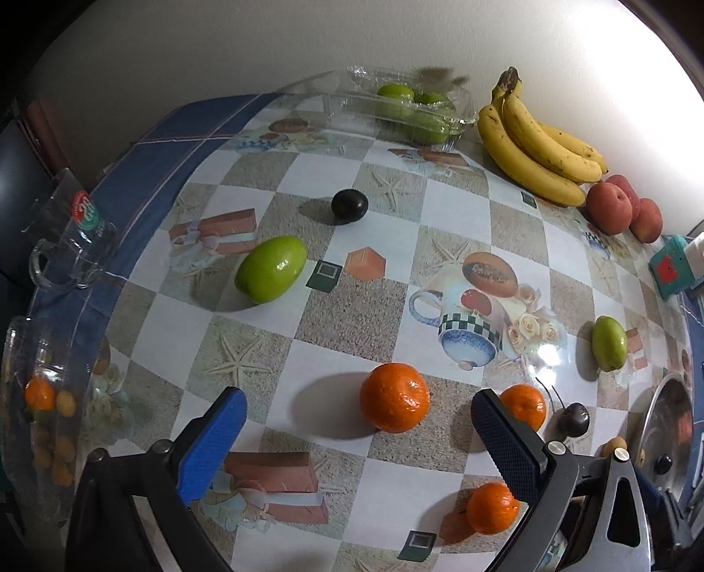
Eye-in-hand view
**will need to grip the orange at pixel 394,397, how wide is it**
3.9 centimetres.

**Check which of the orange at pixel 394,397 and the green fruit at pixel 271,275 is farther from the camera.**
The green fruit.

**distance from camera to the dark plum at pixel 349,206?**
20.1 centimetres.

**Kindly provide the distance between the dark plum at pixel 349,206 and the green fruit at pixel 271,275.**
8.5 centimetres.

